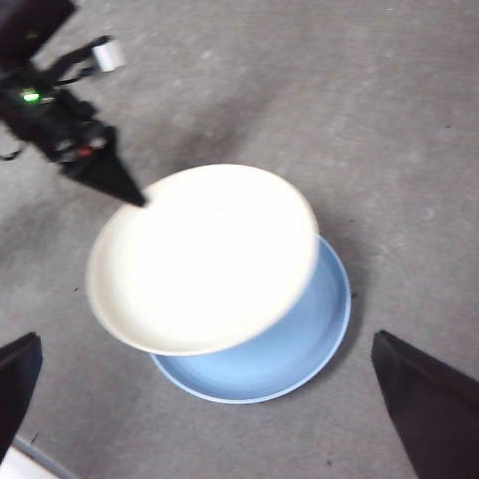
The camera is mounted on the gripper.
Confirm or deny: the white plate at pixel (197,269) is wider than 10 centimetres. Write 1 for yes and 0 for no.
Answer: 1
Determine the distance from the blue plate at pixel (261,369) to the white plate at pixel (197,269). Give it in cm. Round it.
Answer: That's roughly 11 centimetres.
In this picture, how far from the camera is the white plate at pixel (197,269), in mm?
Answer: Approximately 392 millimetres.
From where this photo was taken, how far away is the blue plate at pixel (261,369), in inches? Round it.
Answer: Depth: 16 inches.
